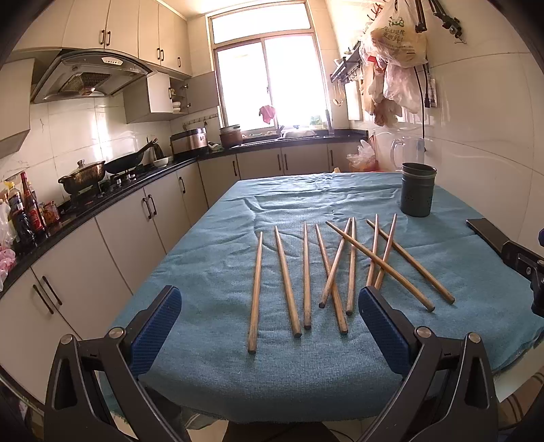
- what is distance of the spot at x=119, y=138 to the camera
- 129.3 centimeters.
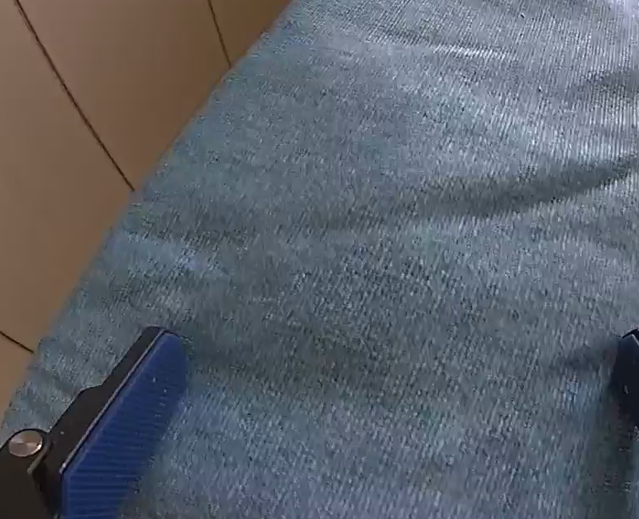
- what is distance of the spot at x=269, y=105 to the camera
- 15.5 centimeters.
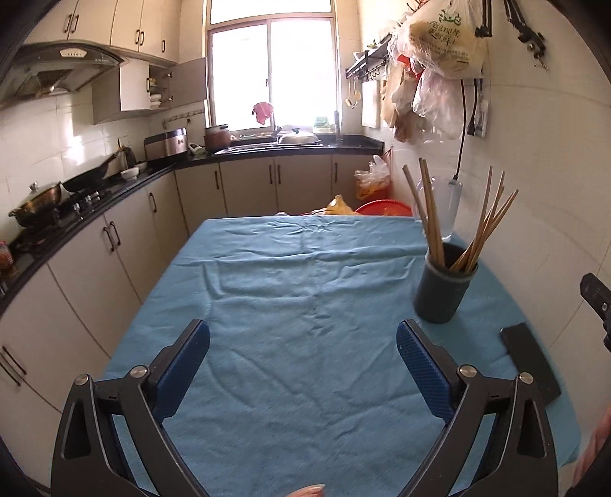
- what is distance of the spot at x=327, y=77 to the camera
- 158.1 centimeters.
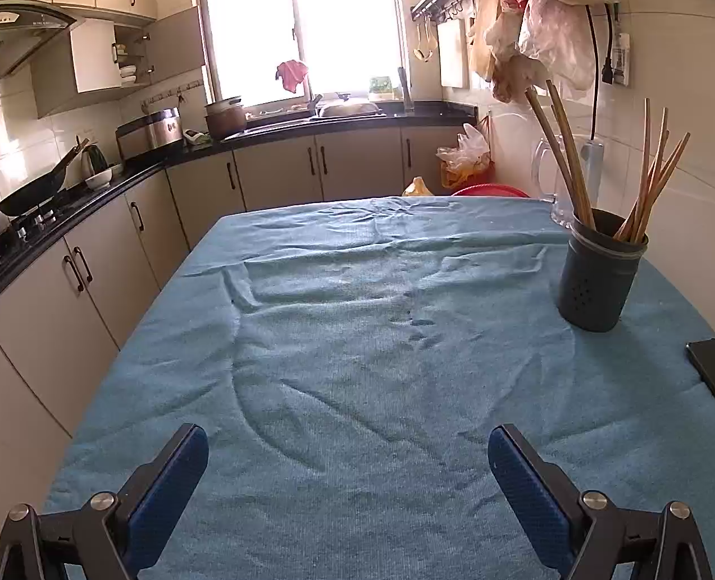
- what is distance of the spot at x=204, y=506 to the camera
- 16.9 centimeters.
